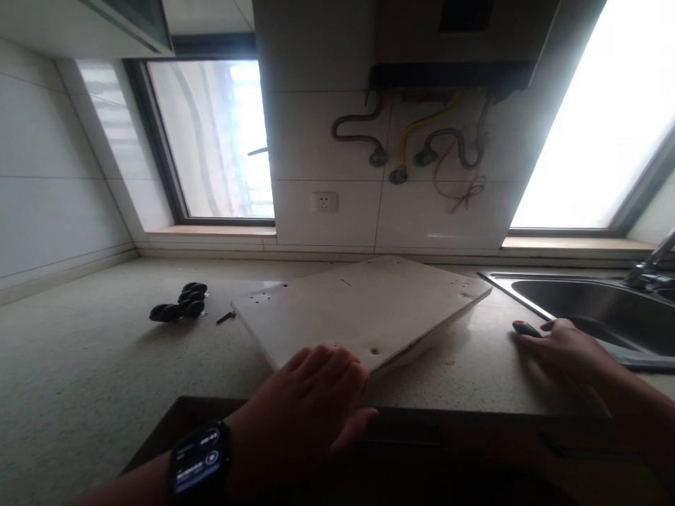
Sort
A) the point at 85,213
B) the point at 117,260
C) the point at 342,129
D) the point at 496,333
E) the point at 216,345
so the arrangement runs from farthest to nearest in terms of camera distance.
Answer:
the point at 117,260 → the point at 85,213 → the point at 342,129 → the point at 496,333 → the point at 216,345

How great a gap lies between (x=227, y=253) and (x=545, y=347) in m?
0.917

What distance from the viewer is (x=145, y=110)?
0.746 m

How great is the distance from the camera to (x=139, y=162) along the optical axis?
2.769 feet

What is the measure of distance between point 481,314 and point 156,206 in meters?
1.255

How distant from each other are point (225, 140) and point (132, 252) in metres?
1.008

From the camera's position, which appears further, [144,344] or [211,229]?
[211,229]

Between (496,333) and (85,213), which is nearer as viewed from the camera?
(496,333)

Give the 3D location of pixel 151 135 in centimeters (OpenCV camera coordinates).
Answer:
(-71.1, -59.5, 80.2)

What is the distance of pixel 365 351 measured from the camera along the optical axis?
0.288m

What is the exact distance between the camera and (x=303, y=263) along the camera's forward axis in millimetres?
840

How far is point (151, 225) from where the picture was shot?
2.937ft

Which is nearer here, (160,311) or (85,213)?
(160,311)

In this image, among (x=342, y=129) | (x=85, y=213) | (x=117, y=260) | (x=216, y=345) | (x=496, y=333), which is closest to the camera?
(x=216, y=345)

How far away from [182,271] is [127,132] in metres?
0.728

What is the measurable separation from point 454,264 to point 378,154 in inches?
23.03

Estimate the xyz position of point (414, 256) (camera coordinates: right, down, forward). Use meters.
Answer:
(0.285, 0.015, 0.829)

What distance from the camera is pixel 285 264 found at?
2.707 ft

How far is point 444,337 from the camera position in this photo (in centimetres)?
44.3

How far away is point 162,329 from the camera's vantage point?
45.9 cm

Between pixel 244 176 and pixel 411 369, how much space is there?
1.668 meters

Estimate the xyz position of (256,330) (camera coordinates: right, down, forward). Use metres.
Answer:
(-0.120, 0.152, 0.325)

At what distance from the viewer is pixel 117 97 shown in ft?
2.338
